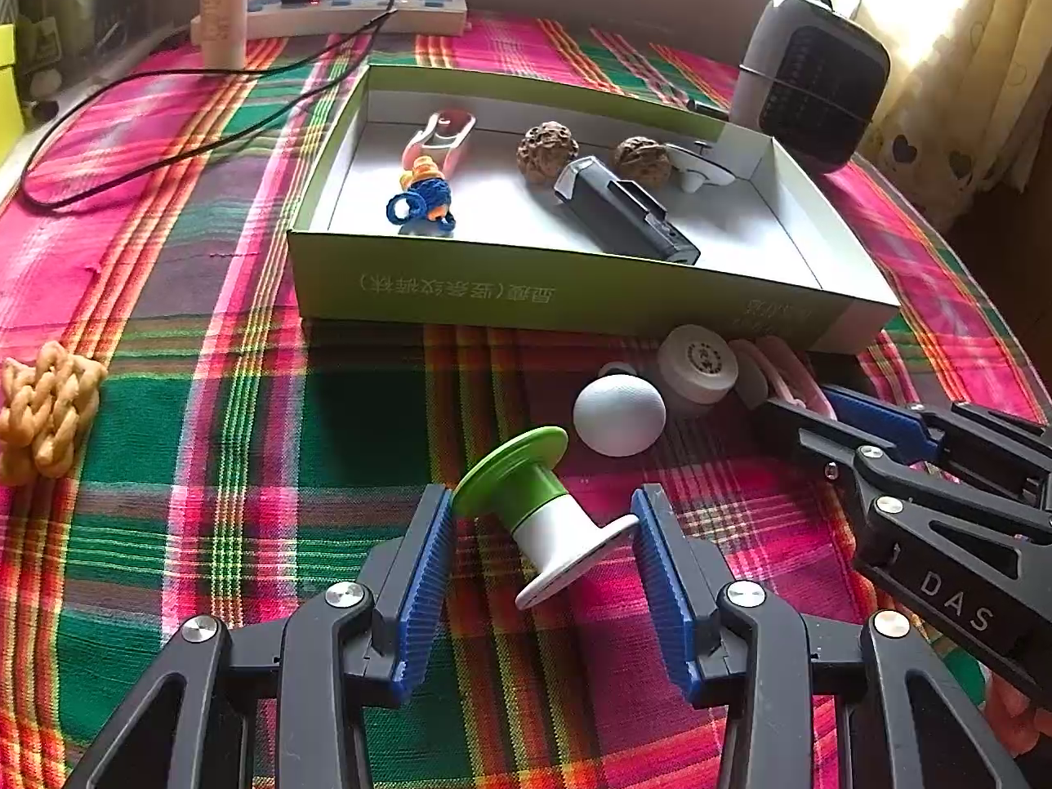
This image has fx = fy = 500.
- Would a camera move just long enough to touch the power strip be too short to touch the tube?
= no
- When the tube is dragged toward the photo's centre, which side of it trails, left or right?
= left
- If the white egg-shaped knob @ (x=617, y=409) and the tube were accidentally swapped, on which side of the white egg-shaped knob would the tube then be, left or right?
= right
- From the camera's view, which side of the white egg-shaped knob should I push, left or right, to slide it away from the power strip?
= left
- With y measured upward from the image's bottom edge, which of the white egg-shaped knob or the power strip comes first when sorting by y descending?
= the power strip
